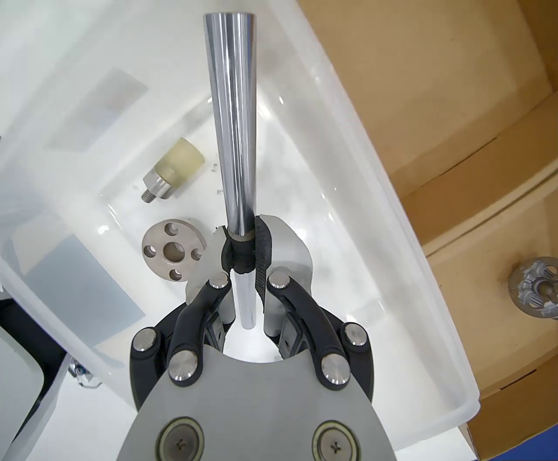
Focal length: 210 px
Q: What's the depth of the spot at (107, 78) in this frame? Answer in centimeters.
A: 15.4 cm.
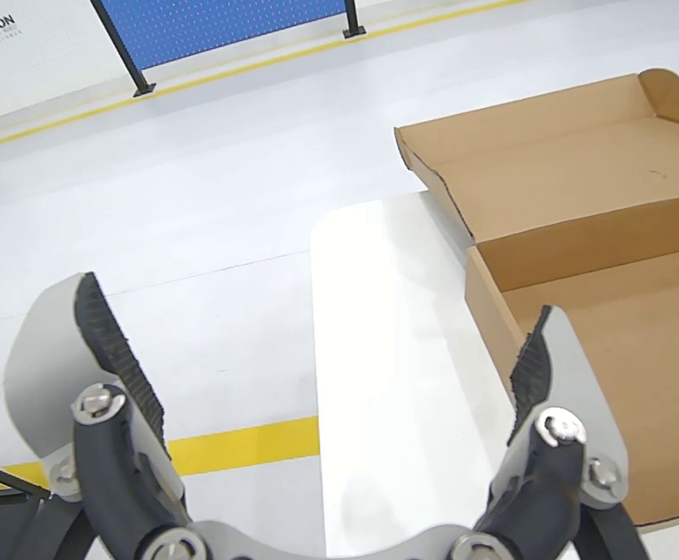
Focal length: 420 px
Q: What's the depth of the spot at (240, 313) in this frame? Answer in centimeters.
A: 130.0 cm.
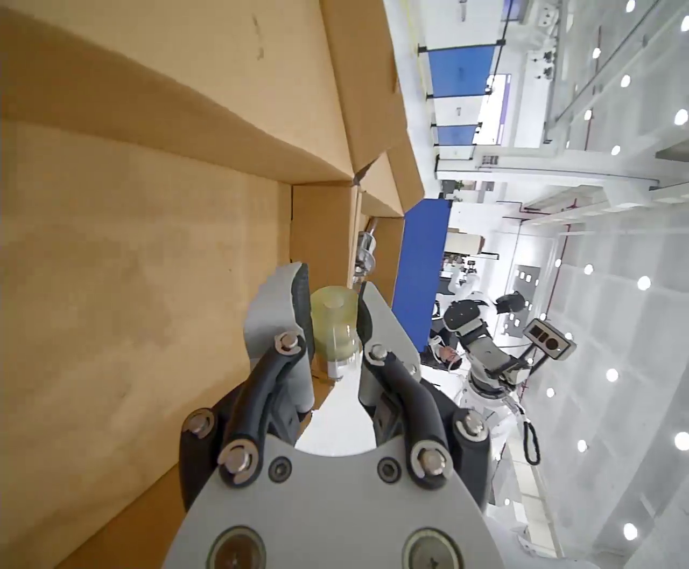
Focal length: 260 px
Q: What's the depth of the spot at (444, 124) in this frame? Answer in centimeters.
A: 515.1 cm.
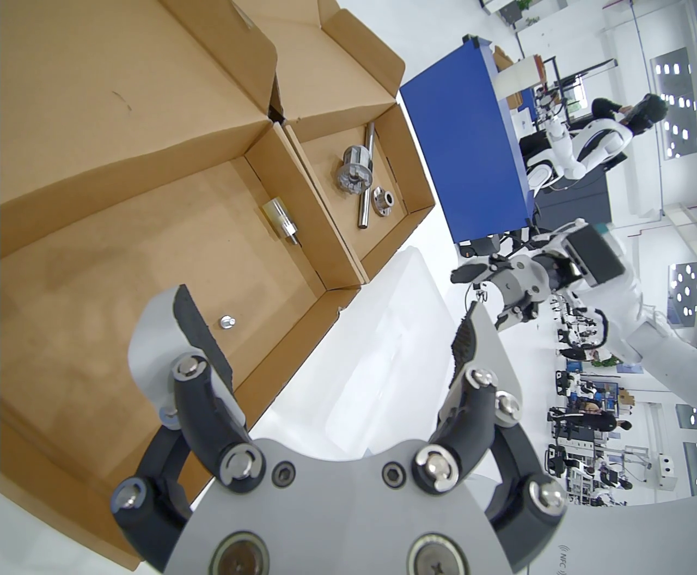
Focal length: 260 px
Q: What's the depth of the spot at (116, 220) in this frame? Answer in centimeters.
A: 21.1 cm.
